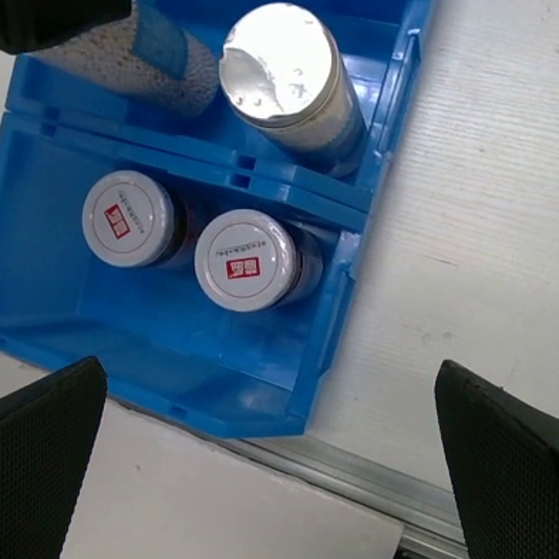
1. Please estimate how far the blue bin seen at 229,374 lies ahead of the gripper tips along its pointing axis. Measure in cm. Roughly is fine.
15 centimetres
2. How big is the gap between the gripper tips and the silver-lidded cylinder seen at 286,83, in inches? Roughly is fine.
7 inches
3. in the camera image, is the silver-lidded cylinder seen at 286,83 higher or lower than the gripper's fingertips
higher
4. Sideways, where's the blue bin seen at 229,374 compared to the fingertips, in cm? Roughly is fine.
left by 4 centimetres
